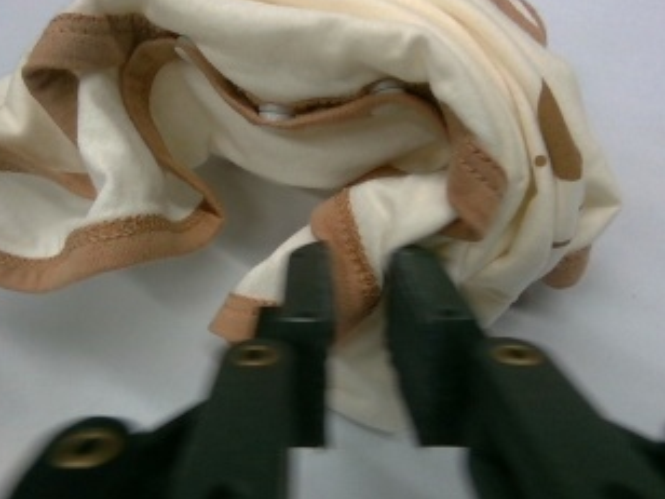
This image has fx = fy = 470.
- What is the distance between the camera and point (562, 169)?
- 0.084 meters
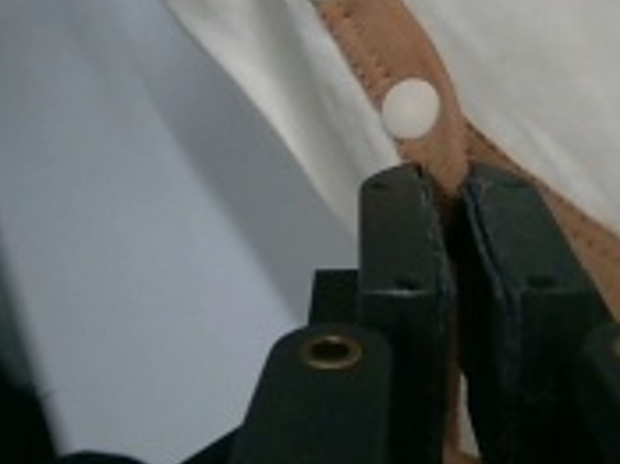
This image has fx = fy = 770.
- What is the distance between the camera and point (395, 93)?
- 0.126 meters
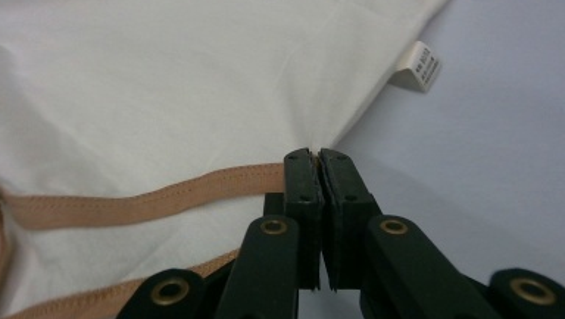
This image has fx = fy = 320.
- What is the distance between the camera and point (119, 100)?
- 0.169 meters
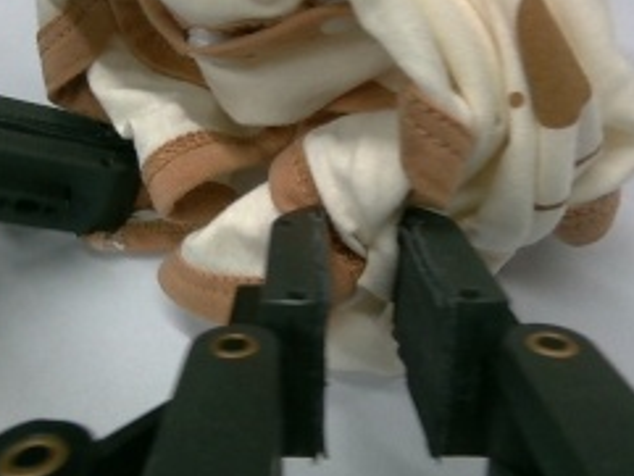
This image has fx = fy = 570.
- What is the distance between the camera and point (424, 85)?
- 0.087 meters
